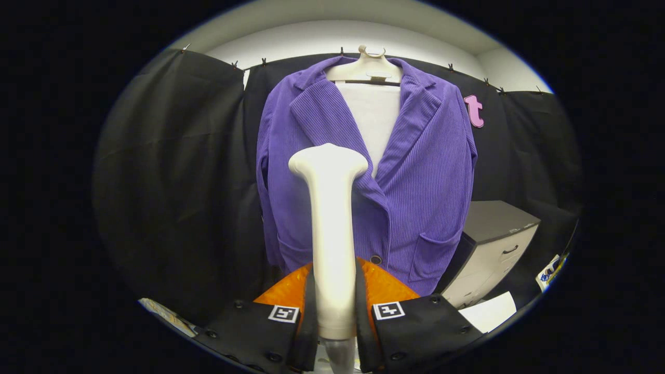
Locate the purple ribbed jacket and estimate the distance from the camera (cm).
(415, 171), 27 centimeters
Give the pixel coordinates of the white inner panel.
(375, 117)
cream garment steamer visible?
yes
